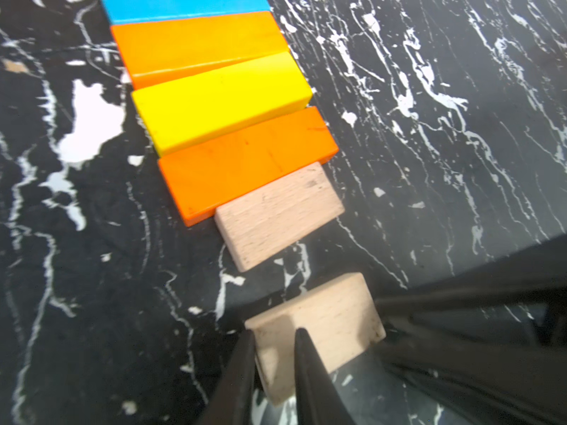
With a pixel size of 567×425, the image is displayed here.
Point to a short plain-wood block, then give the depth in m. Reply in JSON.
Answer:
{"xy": [329, 319], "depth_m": 0.099}

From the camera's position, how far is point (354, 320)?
102 mm

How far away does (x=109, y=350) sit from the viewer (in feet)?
0.297

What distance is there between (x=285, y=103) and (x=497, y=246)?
17.8 centimetres

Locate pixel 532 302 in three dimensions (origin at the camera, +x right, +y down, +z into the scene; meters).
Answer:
(0.078, 0.026, 0.078)

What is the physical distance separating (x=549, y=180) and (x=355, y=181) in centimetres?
20.5

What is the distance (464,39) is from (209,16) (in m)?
0.253

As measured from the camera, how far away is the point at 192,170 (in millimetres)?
103

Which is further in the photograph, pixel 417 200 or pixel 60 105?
pixel 417 200

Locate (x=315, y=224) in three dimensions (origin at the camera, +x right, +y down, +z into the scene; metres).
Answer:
(0.016, 0.005, 0.118)

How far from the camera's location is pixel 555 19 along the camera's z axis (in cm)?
32.7

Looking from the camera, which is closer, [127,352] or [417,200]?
[127,352]

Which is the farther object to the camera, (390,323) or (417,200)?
(417,200)

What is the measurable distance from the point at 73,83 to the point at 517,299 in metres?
0.197

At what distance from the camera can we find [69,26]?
0.115 meters

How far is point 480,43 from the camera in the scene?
24.5 centimetres

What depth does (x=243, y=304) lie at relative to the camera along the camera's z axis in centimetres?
11.1

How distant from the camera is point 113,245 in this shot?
0.099 m
